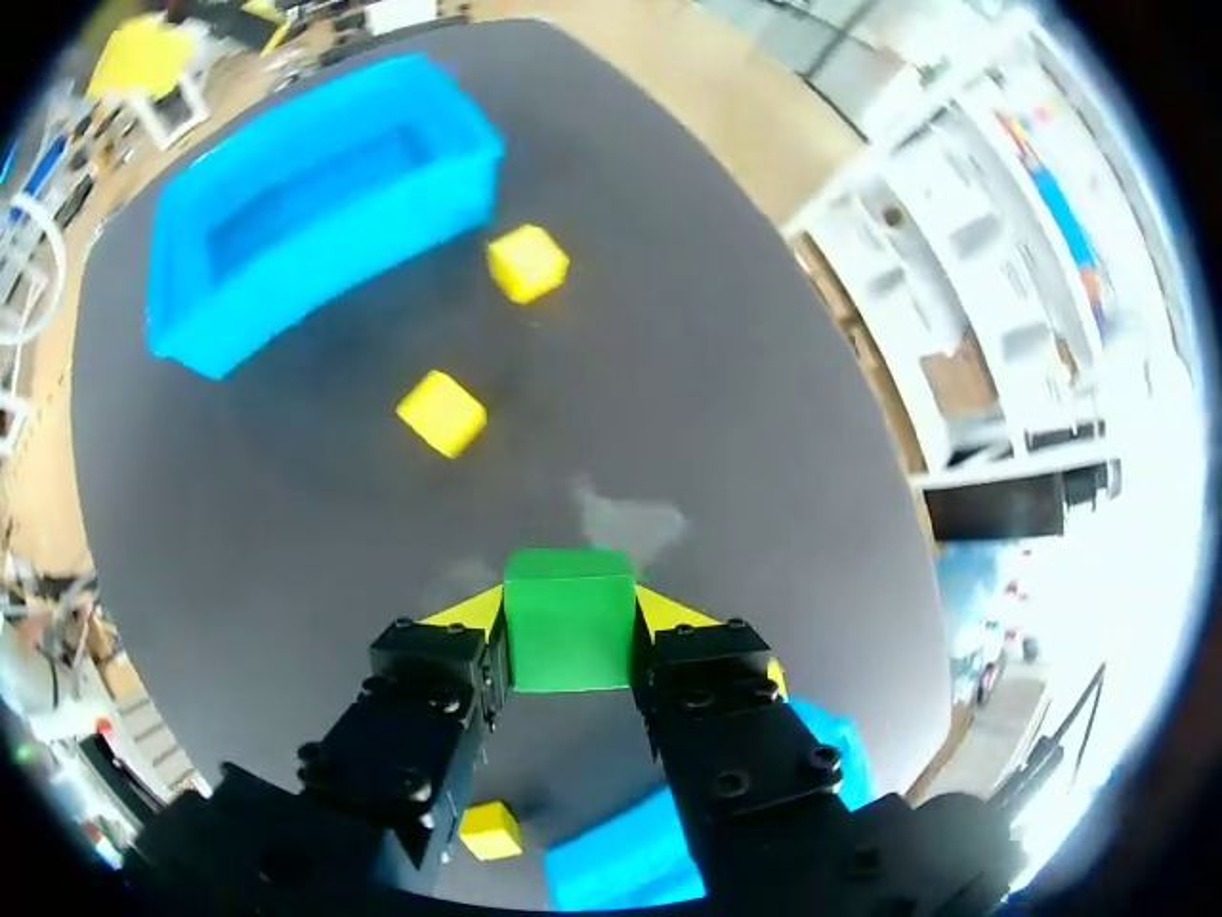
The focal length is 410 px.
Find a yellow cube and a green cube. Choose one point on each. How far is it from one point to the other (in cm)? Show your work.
Yellow cube: pixel (440, 409), depth ≈ 18.6 cm
Green cube: pixel (569, 600), depth ≈ 8.5 cm
Difference in the image plane ≈ 8.5 cm
Depth difference = 18.6 - 8.5 = 10.1 cm
Straight-line distance = sqrt(difference in the image plane^2 + depth difference^2) = sqrt(8.5^2 + 10.1^2) = 13.2 cm
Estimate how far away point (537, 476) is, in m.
0.217
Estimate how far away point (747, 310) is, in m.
0.258
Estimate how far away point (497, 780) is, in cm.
18.3
